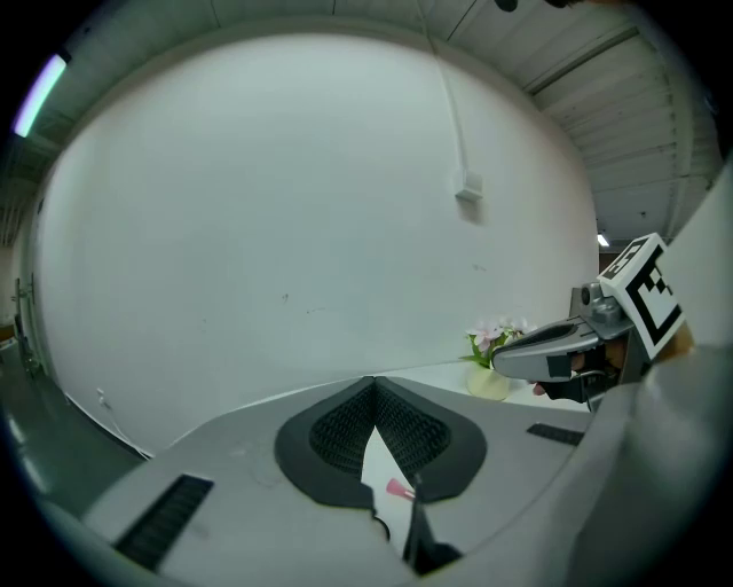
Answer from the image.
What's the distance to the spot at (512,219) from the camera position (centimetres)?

I'd say 51.9 centimetres.

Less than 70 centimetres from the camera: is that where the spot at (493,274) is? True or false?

True

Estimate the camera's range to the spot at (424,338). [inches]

Close to 18.9 inches.

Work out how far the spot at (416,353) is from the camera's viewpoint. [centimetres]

Depth: 47.9 centimetres.

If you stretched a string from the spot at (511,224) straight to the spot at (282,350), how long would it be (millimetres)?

I get 868 millimetres.

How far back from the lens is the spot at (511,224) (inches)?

It's about 20.4 inches away.

